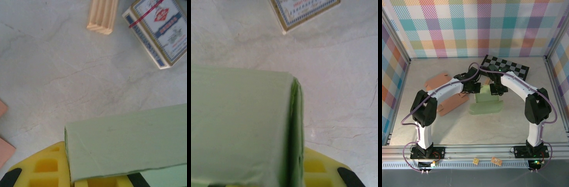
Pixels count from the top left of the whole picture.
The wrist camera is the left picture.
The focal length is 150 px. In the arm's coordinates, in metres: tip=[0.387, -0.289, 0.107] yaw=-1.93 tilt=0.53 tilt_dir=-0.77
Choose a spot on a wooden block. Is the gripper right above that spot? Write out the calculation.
Wooden block: pixel (102, 16)
Where the gripper would land: (54, 126)
Error right in the picture ~ 0.052 m
Error up in the picture ~ 0.124 m
Picture right, in the arm's axes = (cos(yaw), sin(yaw)) = (cos(-1.93), sin(-1.93)) = (-0.352, -0.936)
Picture up, in the arm's axes = (-sin(yaw), cos(yaw)) = (0.936, -0.352)
Move = error right * picture right + error up * picture up = 0.052 * (-0.352, -0.936) + 0.124 * (0.936, -0.352) = (0.098, -0.092) m
New position = tip + move = (0.387, -0.289) + (0.098, -0.092) = (0.485, -0.381) m
Distance to move = sqrt(0.098**2 + (-0.092)**2) = 0.134 m
Lined up (within 0.02 m)? 0.134 >= 0.02, so no
